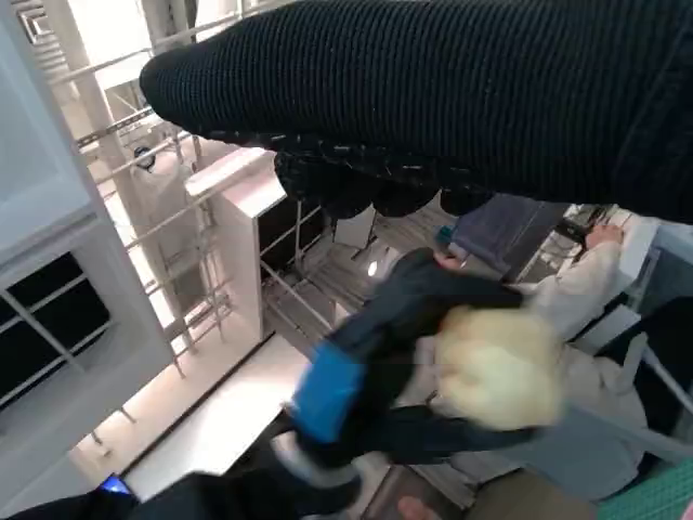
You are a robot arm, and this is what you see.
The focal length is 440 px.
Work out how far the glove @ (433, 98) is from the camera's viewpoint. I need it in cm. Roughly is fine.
7
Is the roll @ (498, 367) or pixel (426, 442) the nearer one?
roll @ (498, 367)
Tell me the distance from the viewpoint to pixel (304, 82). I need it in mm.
78
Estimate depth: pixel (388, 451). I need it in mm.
226
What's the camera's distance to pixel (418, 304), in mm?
190
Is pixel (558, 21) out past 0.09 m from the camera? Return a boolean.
False
